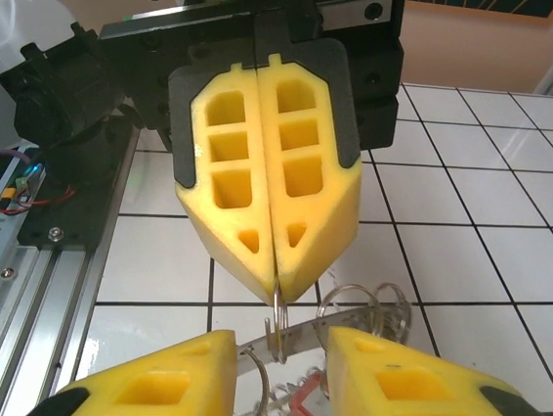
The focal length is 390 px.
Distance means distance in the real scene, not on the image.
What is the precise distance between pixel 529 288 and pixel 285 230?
40.9 centimetres

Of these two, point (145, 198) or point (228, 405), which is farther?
point (145, 198)

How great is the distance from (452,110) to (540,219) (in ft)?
0.75

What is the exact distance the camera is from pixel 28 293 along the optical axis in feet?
1.07

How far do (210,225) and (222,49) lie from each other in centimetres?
5.8

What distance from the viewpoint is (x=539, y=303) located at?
1.276 ft

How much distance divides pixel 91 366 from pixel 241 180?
26.7cm

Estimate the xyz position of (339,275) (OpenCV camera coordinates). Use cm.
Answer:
(6.2, 6.6, 38.0)

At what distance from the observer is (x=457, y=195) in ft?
1.58

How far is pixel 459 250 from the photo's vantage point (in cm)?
42.2

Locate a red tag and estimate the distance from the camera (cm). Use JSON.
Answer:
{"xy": [303, 413], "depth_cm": 28.9}

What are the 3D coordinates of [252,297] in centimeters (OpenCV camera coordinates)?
(-2.2, 8.1, 35.2)

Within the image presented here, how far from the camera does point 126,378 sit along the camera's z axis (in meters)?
0.07

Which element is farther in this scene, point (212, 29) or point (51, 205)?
point (51, 205)

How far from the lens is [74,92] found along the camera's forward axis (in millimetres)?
311

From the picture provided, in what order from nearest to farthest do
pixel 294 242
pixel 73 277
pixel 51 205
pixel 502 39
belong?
pixel 294 242 < pixel 73 277 < pixel 51 205 < pixel 502 39

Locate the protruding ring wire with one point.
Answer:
(276, 325)

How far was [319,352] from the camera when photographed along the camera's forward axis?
32.6 cm

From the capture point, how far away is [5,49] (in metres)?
0.28
